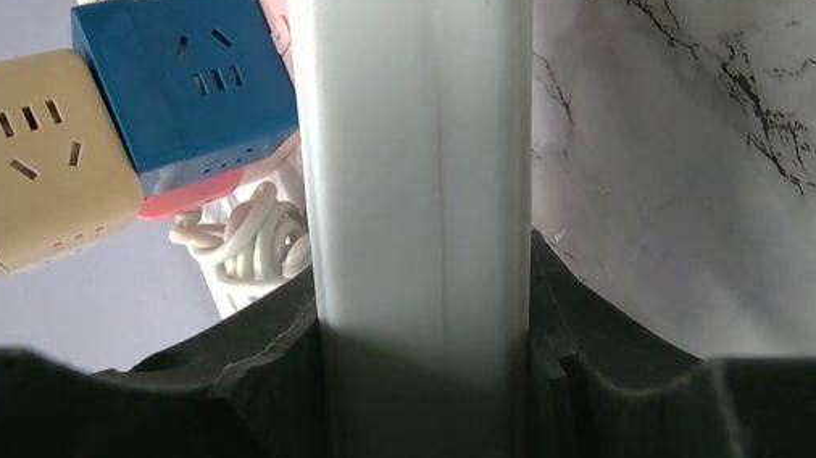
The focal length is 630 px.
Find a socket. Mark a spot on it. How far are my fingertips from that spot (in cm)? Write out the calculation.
Where the fingertips would meet: at (446, 245), depth ≈ 14.9 cm
Socket: at (47, 183), depth ≈ 18.9 cm
Ahead = object depth - fingertip depth = 18.9 - 14.9 = 4.0 cm
Right of the fingertips ≈ -12.3 cm
Down from the fingertips ≈ -1.3 cm
Distance = sqrt(ahead^2 + right^2 + down^2) = sqrt(4.0^2 + (-12.3)^2 + (-1.3)^2) = 13.0 cm
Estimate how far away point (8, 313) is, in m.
0.555
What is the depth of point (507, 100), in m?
0.080
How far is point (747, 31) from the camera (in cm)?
12.1
